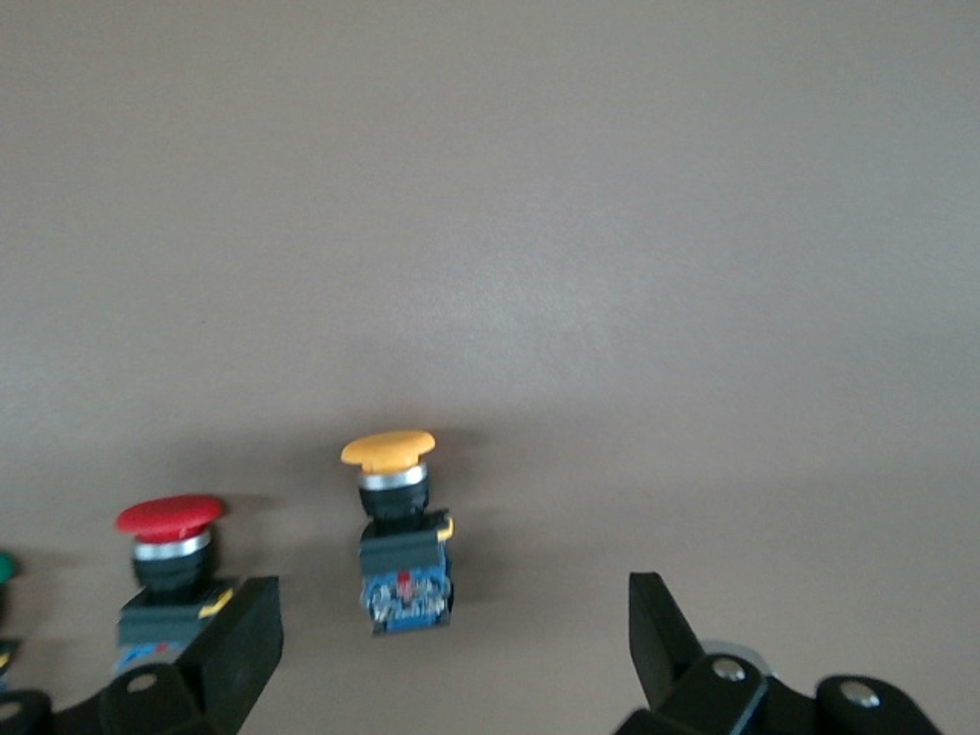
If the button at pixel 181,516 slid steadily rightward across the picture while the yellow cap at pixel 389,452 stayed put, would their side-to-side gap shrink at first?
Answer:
yes
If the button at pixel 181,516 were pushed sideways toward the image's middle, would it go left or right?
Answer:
right
